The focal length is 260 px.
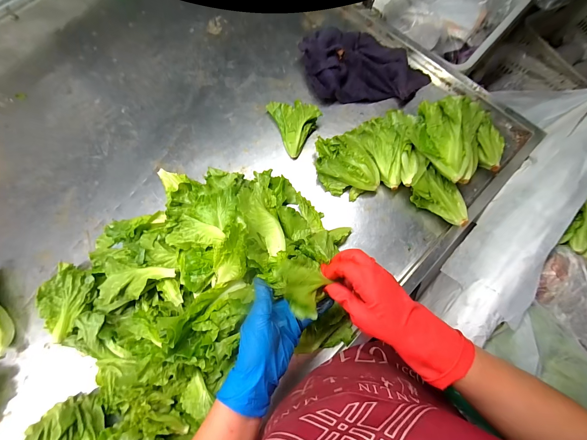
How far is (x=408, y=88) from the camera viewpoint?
54.3 centimetres

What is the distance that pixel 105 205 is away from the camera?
50.2cm

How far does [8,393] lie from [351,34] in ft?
2.916

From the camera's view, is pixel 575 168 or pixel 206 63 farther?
pixel 206 63

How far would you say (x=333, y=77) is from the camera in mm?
518

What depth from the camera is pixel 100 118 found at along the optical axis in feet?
1.800

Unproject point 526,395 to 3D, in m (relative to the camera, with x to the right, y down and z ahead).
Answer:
(0.234, 0.177, 0.265)

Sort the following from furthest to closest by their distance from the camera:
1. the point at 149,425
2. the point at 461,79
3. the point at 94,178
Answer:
the point at 461,79 → the point at 94,178 → the point at 149,425

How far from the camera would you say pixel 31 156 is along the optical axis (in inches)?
20.71

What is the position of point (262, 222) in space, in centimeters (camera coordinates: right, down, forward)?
(-4.9, 0.3, 41.2)

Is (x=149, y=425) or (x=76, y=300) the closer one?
(x=149, y=425)

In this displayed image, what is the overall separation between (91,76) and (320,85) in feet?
1.661

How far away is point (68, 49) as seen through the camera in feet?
1.984

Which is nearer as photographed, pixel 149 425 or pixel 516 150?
pixel 149 425

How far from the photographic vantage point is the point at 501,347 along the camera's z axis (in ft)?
1.231

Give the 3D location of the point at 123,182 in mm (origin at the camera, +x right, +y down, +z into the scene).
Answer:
(-331, -74, 515)

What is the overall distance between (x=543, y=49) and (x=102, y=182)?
180.6 centimetres

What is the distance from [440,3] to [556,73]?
815mm

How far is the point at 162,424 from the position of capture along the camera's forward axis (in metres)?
0.373

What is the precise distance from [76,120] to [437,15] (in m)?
0.953

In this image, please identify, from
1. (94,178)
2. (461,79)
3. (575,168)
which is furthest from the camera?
(461,79)

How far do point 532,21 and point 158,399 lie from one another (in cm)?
188.0

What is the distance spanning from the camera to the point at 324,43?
1.699 feet
